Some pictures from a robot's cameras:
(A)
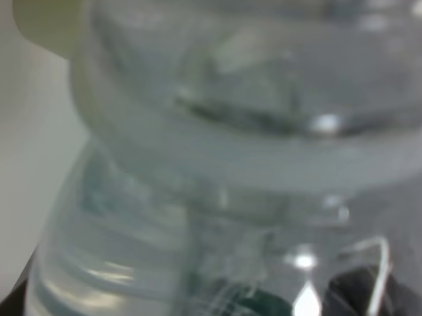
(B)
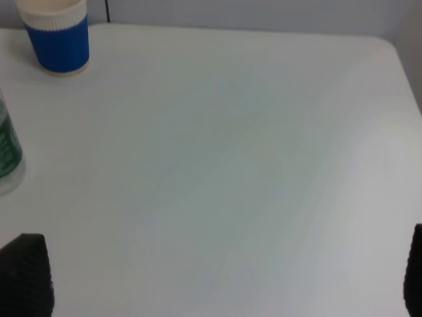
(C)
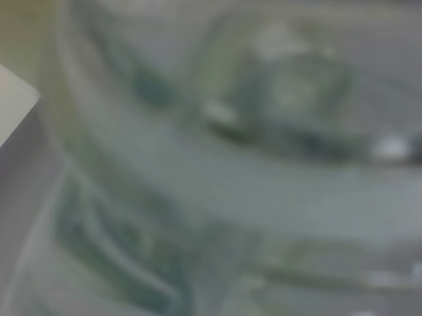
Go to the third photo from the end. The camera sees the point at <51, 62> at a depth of three hundred eight millimetres.
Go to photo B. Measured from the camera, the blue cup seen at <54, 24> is five hundred five millimetres away.
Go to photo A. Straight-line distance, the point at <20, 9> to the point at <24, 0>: five millimetres.
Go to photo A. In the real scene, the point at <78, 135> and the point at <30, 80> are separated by ninety millimetres, point to point.
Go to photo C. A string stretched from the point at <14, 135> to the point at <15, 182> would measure twenty-seven millimetres.
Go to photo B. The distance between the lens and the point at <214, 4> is six hundred nineteen millimetres.
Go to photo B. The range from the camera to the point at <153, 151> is four hundred ninety millimetres.
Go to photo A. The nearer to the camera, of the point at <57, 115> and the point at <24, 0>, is the point at <24, 0>.
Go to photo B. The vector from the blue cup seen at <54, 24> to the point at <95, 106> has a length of ninety-three millimetres.
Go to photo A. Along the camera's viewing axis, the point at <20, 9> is two hundred fifty-four millimetres out.
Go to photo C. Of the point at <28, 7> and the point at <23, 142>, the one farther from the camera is the point at <23, 142>.
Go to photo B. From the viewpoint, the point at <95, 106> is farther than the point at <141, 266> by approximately one hundred thirty-four millimetres.
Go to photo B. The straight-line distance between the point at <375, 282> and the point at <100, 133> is two hundred ninety-nine millimetres.
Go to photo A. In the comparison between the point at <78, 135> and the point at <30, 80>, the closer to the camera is the point at <30, 80>.
